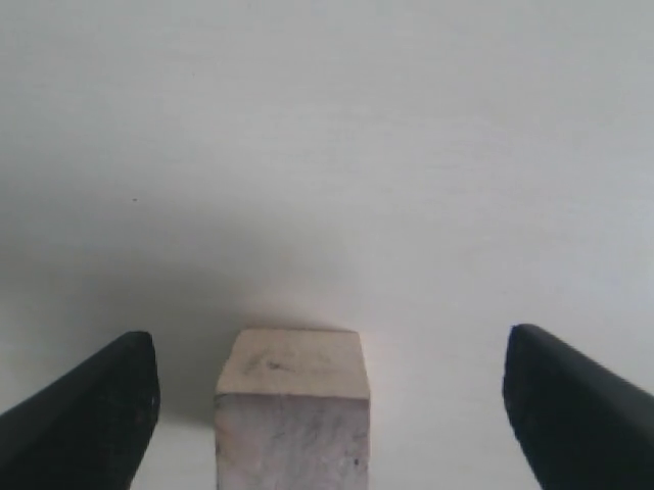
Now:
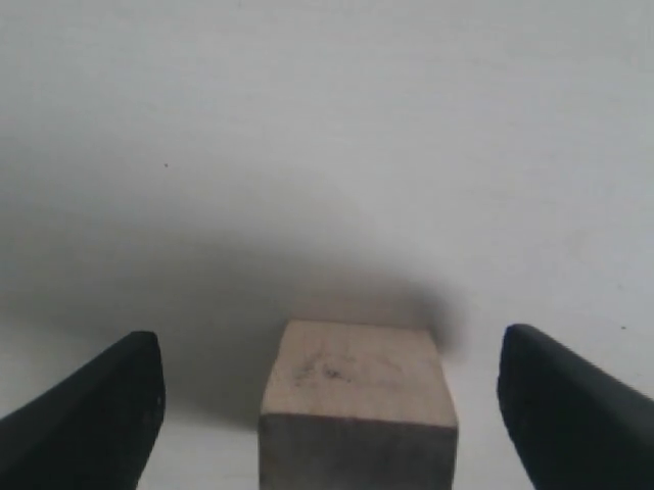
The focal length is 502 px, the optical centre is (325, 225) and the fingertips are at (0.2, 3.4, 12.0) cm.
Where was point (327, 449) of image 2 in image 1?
[268, 421]
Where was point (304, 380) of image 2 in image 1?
[251, 370]
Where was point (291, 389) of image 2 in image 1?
[240, 376]
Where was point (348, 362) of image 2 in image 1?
[288, 357]
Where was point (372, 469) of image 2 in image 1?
[304, 436]
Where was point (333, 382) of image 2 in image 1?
[275, 371]
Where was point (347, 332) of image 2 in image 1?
[288, 335]
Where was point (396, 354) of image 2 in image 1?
[327, 350]
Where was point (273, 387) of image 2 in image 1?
[225, 376]
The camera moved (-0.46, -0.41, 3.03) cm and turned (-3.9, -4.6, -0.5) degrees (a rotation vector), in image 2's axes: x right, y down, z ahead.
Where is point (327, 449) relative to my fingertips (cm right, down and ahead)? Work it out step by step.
In image 1: (268, 421)
Lens distortion: small
Without the rotation = (268, 421) rotated by (3.9, 4.6, 0.5) degrees = (308, 381)
Disparity in y = 381 - 449 = -68 px
Pixels from centre = 381 - 225 = 156 px
Depth = (focal length * move down - pixels from centre * move ahead) / disparity = (502 * (-0.41) - 156 * 3.03) / (-68) = (-205.82 - 472.68) / (-68) = -678.5 / (-68) = 10.0 cm
Right of the camera = (x - centre x) * depth / focal length = (327 - 325) * 10.0 / 502 = 0.0 cm
Down from the camera = (y - centre y) * depth / focal length = (449 - 225) * 10.0 / 502 = 4.5 cm
Offset = (right, down, depth) - fingertips = (0.0, 4.5, 10.0) - (0.2, 3.4, 12.0) = (-0.2, 1.1, -2.0) cm
Between the fingers? yes
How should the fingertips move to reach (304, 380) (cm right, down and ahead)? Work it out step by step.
In image 1: (251, 370)
Lens distortion: small
Without the rotation = (251, 370) rotated by (3.9, 4.6, 0.5) degrees = (292, 332)
Disparity in y = 332 - 380 = -48 px
Pixels from centre = 332 - 225 = 107 px
Depth = (focal length * move down - pixels from centre * move ahead) / disparity = (502 * (-0.41) - 107 * 3.03) / (-48) = (-205.82 - 324.21) / (-48) = -530.03 / (-48) = 11.0 cm
Right of the camera = (x - centre x) * depth / focal length = (304 - 325) * 11.0 / 502 = -0.5 cm
Down from the camera = (y - centre y) * depth / focal length = (380 - 225) * 11.0 / 502 = 3.4 cm
Offset = (right, down, depth) - fingertips = (-0.5, 3.4, 11.0) - (0.2, 3.4, 12.0) = (-0.7, 0.0, -1.0) cm
Between the fingers? yes
